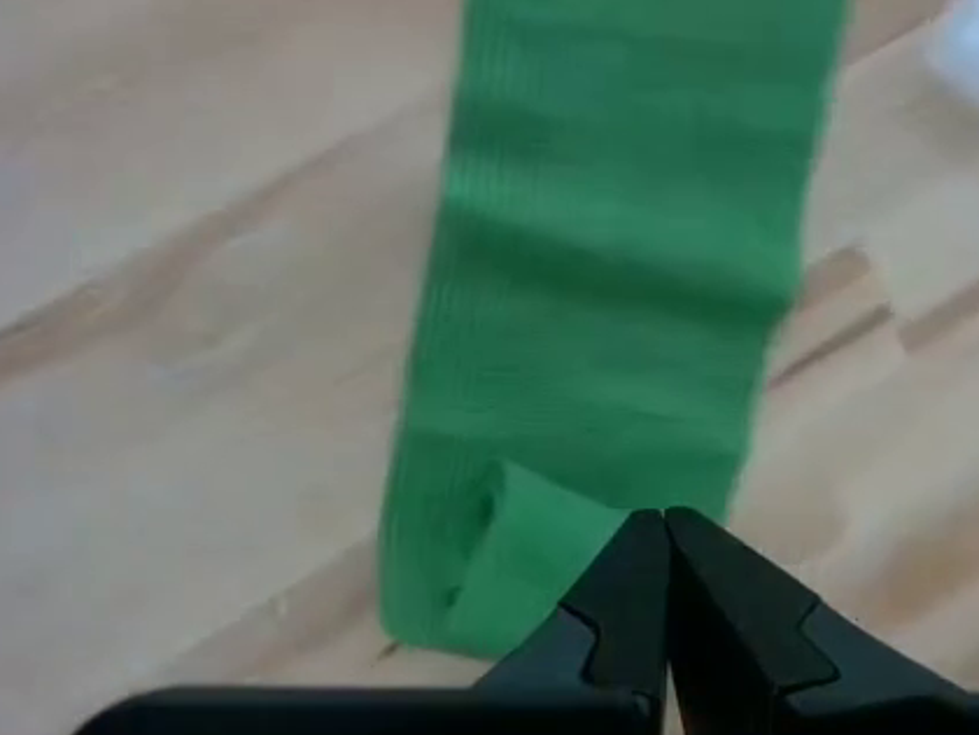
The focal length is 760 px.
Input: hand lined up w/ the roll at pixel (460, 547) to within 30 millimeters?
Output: Nope
